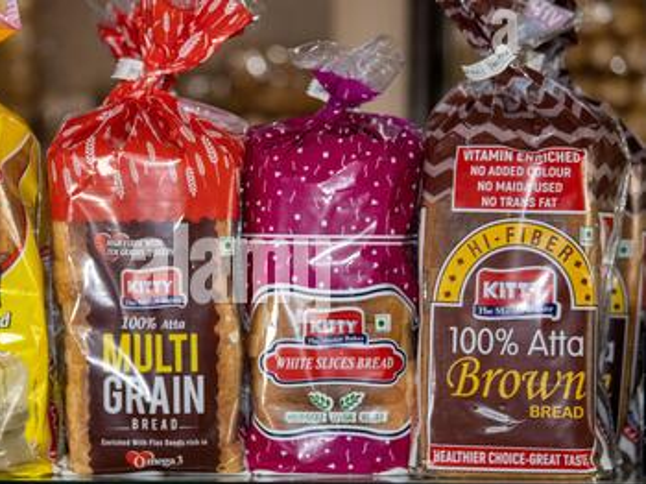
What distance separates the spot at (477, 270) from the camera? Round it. Approx. 113 cm.
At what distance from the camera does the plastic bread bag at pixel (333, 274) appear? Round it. Approx. 115 cm.
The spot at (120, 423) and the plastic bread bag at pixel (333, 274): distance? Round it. Approx. 16 cm.
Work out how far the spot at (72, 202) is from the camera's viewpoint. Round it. Approx. 115 cm.
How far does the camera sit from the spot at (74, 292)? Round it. Approx. 115 cm.
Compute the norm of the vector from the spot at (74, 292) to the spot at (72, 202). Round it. Approx. 6 cm.
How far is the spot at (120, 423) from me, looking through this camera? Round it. Approx. 114 cm.
